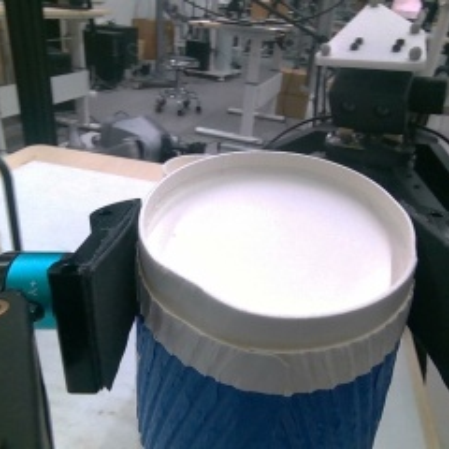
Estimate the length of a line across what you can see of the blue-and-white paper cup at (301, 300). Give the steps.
Actual span: about 5.3 cm
Endpoints: (141, 300), (408, 300)
Apparent span = 408 - 141 = 267 px
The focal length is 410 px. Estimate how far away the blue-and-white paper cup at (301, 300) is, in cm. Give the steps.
Depth = focal length * actual span / apparent span = 410 * 5.3 / 267 = 8.1 cm
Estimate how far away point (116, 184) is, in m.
0.562
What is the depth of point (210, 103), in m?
3.672
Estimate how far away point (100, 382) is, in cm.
7.8
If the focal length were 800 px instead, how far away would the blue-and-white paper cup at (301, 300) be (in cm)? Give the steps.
Depth = focal length * actual span / apparent span = 800 * 5.3 / 267 = 15.9 cm
